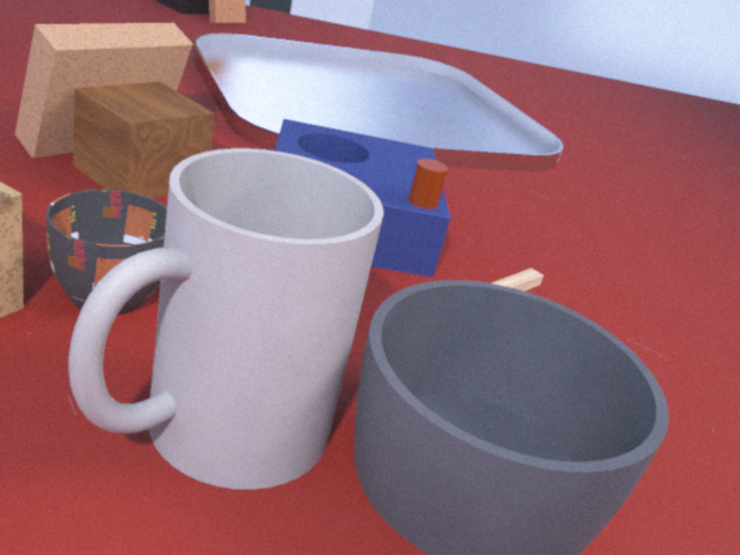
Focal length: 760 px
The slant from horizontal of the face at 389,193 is 0°.
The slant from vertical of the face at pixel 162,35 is 71°.
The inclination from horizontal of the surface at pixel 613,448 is 83°.
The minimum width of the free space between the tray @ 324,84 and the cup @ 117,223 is 20.7cm.
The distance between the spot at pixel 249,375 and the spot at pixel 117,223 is 16.0cm.
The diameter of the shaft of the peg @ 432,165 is 1.8cm.
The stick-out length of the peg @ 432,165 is 2.3cm.
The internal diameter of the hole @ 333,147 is 4.7cm.
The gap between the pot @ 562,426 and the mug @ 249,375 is 0.5cm.
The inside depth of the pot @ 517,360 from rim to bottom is 5.6cm.
